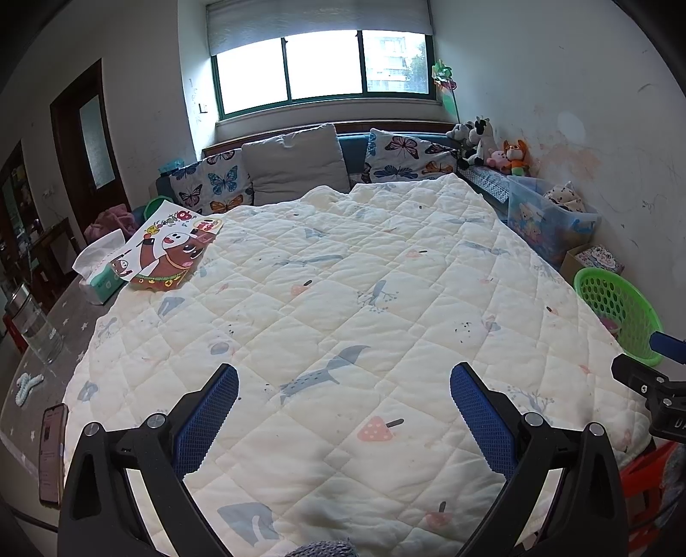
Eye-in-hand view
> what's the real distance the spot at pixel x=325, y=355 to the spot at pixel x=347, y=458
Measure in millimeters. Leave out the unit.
107
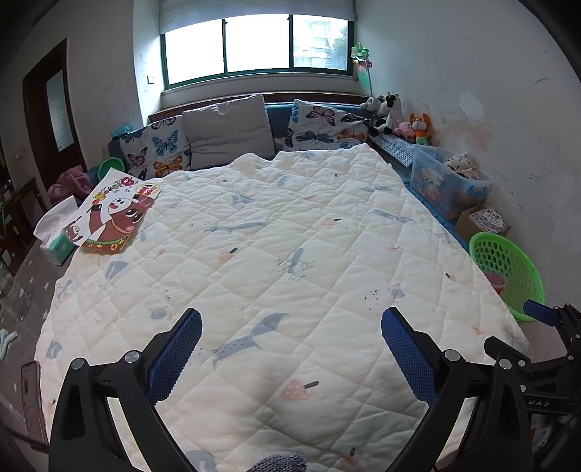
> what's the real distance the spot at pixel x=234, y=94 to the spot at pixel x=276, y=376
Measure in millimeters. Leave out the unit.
2287
